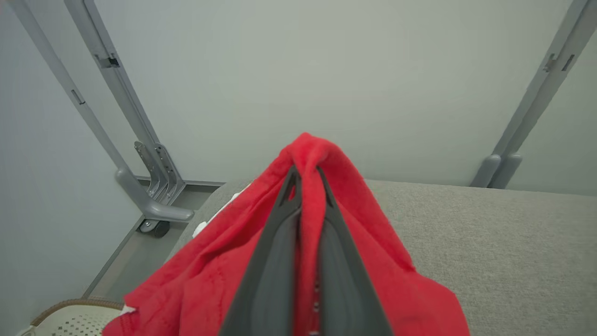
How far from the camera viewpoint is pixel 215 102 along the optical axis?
1.724ft

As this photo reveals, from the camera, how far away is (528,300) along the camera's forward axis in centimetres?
19.4

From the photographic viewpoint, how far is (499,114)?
19.09 inches

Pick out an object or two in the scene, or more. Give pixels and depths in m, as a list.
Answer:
- small caster (156, 228): 0.657 m
- pale wall (327, 69): 0.420 m
- woven basket (69, 305): 0.409 m

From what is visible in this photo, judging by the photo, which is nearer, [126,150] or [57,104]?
[57,104]

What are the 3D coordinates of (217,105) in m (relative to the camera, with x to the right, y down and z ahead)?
(-0.189, -0.135, 0.529)

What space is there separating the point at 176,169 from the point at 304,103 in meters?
0.48

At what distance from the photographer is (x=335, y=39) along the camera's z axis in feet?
1.26

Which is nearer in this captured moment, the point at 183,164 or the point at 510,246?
the point at 510,246

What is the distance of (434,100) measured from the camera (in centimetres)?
46.3

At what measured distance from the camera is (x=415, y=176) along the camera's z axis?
60.3 centimetres

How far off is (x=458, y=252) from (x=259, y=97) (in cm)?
43.4

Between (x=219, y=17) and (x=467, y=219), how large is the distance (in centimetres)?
50.1

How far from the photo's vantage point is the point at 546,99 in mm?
442

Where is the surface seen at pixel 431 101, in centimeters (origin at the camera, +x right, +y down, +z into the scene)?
(28.0, -12.9, 46.5)

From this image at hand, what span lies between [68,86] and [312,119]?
0.49m

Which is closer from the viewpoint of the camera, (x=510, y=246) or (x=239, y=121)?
(x=510, y=246)

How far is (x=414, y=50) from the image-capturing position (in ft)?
1.31
